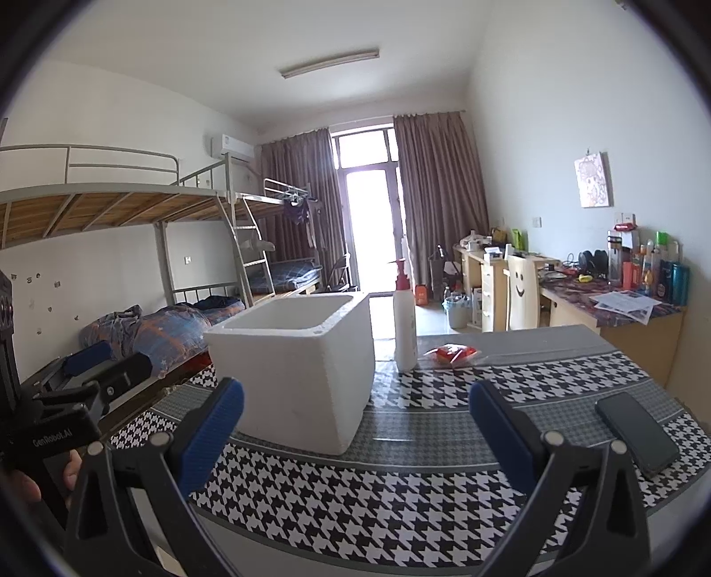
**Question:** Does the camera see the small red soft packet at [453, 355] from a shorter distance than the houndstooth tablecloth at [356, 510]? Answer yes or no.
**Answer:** No

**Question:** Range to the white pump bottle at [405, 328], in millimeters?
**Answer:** Approx. 460 millimetres

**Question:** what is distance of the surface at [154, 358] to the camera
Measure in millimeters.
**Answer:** Approx. 1107 millimetres

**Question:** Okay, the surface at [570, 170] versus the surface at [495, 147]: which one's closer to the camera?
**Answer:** The surface at [570, 170]

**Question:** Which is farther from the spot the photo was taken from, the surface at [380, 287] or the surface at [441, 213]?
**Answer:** The surface at [380, 287]

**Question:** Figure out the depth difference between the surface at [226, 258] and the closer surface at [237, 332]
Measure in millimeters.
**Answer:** Approx. 2992 millimetres

